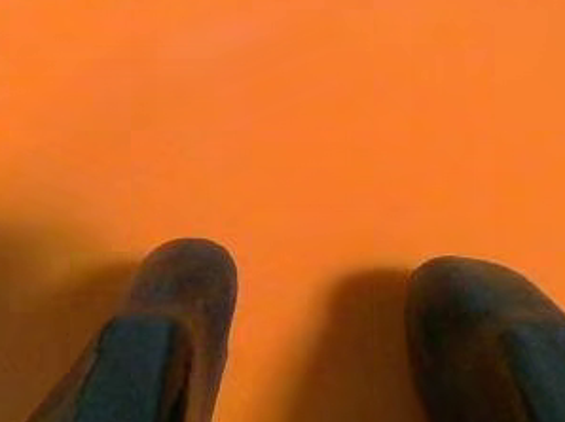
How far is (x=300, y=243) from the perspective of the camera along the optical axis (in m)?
0.115

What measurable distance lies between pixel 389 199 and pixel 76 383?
63 mm

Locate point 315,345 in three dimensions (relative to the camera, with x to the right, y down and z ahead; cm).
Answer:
(0.4, 1.9, 10.5)

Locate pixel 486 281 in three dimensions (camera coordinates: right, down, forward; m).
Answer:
(0.023, 0.008, 0.087)

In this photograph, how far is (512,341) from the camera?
0.234 feet

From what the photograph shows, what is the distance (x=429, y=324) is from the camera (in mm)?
89

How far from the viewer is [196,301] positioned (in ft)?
0.263

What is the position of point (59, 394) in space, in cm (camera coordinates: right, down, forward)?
(-2.0, 1.6, 6.7)

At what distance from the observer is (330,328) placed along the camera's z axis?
0.106 meters

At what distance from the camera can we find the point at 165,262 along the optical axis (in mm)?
92

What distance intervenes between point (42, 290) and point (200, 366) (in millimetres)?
51

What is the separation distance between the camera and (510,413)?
0.068 meters

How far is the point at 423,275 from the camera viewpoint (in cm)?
9.6

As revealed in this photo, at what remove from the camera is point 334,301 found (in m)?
0.108
